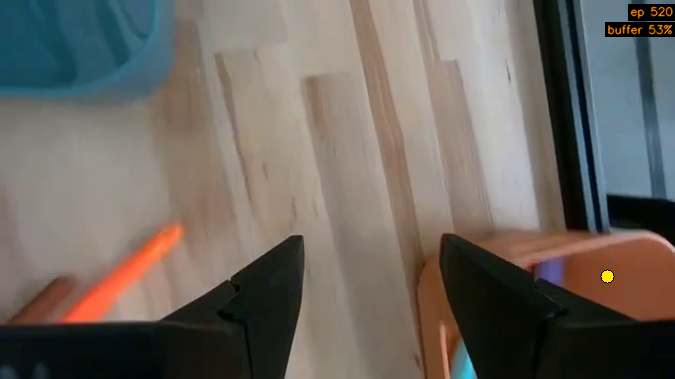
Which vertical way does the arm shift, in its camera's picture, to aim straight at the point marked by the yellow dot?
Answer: down
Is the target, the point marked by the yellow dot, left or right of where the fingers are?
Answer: right
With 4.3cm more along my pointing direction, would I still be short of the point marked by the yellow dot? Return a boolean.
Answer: True
